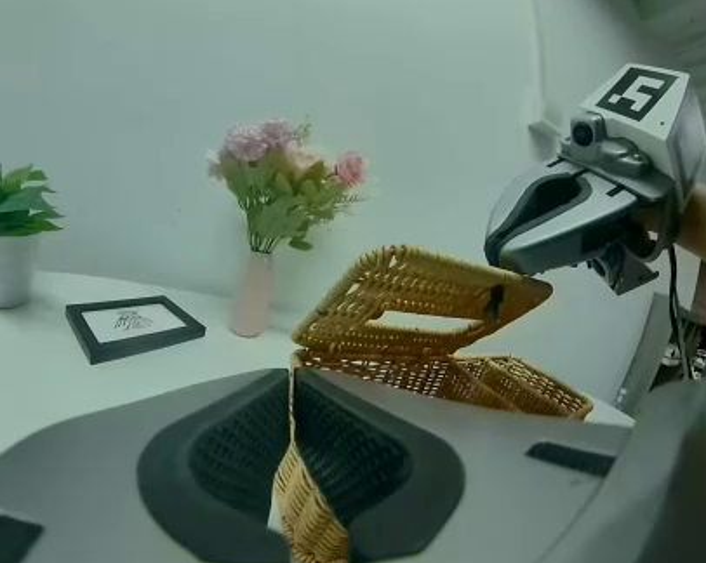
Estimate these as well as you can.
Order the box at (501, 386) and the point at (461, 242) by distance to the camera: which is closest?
the box at (501, 386)
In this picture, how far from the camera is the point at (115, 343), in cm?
21.5 cm
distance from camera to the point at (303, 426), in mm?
105 mm
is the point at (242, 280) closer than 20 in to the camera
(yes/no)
yes
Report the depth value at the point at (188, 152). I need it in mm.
396 mm
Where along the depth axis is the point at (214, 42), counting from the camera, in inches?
13.8 in
